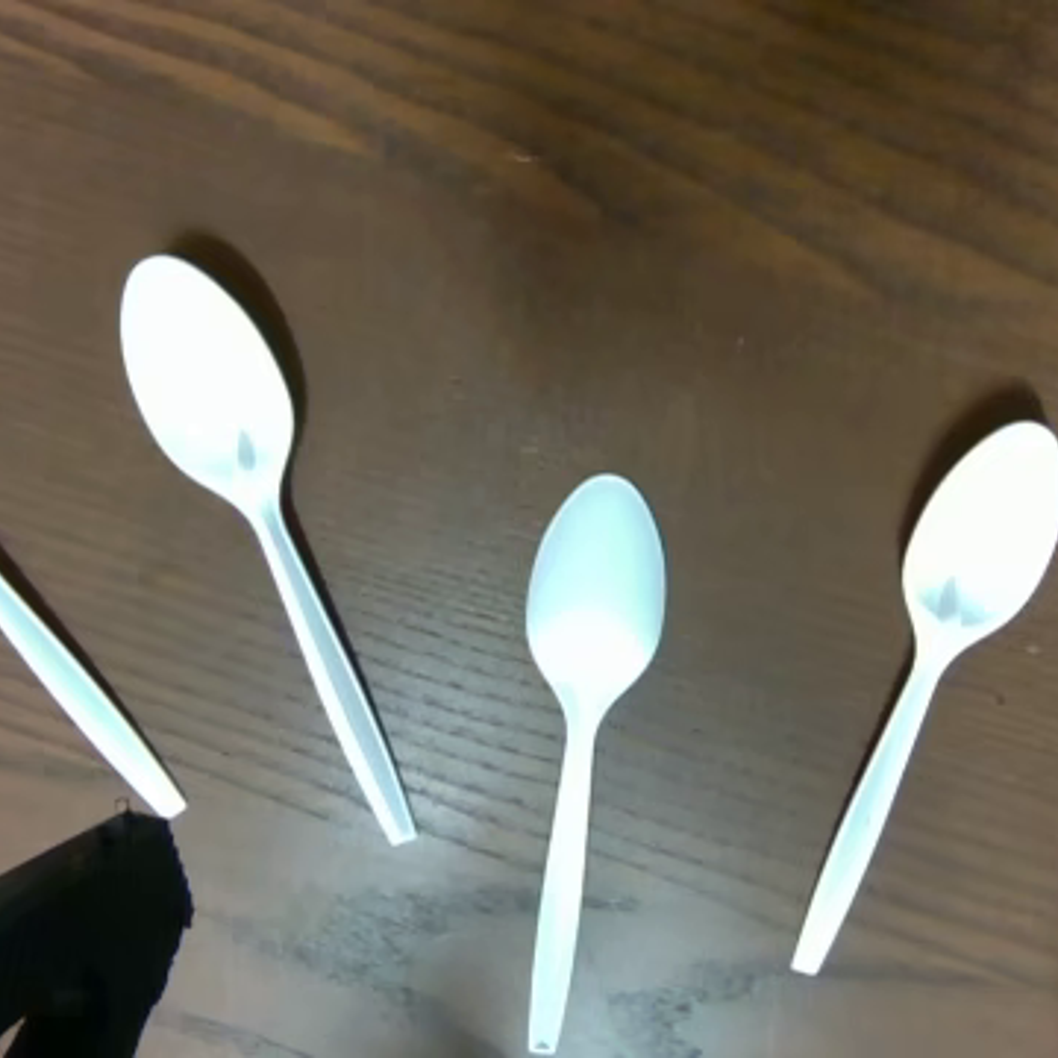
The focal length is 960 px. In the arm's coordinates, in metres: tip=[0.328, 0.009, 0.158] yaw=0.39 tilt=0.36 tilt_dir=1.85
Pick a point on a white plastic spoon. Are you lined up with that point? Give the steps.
White plastic spoon: pixel (598, 577)
Where the gripper would land: (586, 595)
Gap right in the picture ≈ 0.003 m
Gap up in the picture ≈ 0.005 m
Picture right, in the arm's axes = (cos(yaw), sin(yaw)) = (cos(0.39), sin(0.39)) = (0.925, 0.380)
Picture up, in the arm's axes = (-sin(yaw), cos(yaw)) = (-0.380, 0.925)
Move = gap right × picture right + gap up × picture up = 0.003 × (0.925, 0.380) + 0.005 × (-0.380, 0.925) = (0.001, 0.006) m
Goal = tip + move = (0.328, 0.009) + (0.001, 0.006) = (0.329, 0.015) m
Length of the move = √(0.001² + 0.006²) = 0.006 m
Lined up (within 0.02 m)? 0.006 < 0.02, so yes
